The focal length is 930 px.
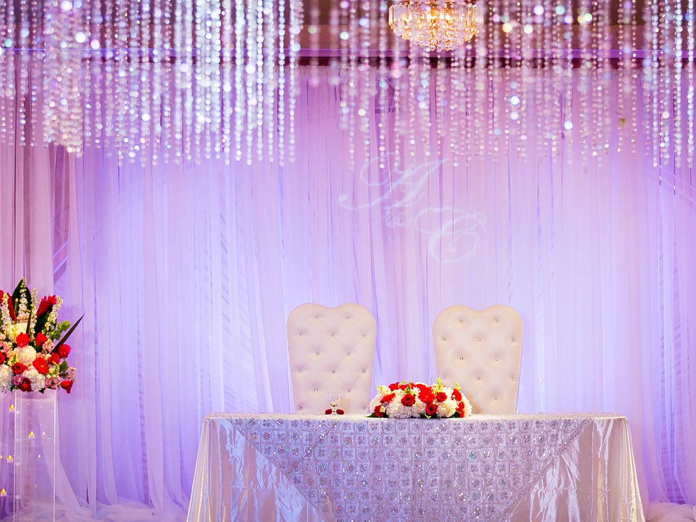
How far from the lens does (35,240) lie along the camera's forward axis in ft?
18.9

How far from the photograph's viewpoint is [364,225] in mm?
5865

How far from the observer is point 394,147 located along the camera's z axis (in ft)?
19.3

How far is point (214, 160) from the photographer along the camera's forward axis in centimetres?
592

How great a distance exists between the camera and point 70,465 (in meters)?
5.78

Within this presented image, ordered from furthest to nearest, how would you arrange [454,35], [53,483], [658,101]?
[658,101]
[53,483]
[454,35]

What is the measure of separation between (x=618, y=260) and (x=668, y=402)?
3.11 ft

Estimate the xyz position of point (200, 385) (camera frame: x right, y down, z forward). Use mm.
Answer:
(-916, 775, 5902)

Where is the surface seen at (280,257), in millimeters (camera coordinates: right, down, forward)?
(-422, -21, 5874)

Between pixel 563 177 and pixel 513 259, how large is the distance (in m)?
0.61

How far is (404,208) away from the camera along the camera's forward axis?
5.88 meters

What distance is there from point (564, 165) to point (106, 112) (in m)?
2.82

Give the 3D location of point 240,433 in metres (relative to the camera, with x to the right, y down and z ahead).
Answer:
(-0.49, 0.79, 4.36)

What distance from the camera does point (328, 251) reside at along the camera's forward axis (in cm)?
589

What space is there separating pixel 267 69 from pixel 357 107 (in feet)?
4.22

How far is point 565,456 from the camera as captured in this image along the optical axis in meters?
4.24

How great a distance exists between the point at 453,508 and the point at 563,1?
2550 millimetres

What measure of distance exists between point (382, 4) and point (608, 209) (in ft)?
6.54

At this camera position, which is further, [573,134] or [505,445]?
[573,134]

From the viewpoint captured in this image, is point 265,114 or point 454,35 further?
point 265,114

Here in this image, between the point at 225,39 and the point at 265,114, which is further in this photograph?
the point at 265,114

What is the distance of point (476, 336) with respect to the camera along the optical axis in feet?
17.0

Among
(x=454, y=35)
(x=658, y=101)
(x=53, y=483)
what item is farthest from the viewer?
(x=658, y=101)
